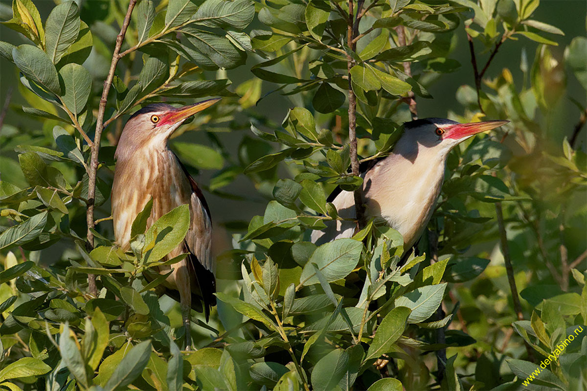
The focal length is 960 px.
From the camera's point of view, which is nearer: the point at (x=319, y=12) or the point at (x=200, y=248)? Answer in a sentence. The point at (x=319, y=12) is closer to the camera.
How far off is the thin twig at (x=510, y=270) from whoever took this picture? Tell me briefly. 764 mm, roughly.
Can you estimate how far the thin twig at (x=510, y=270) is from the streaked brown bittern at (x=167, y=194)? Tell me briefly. About 289 mm apart.
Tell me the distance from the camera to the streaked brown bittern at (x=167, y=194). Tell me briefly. Looks like 806 mm.
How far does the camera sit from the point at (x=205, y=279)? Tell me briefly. Depth: 864 mm.
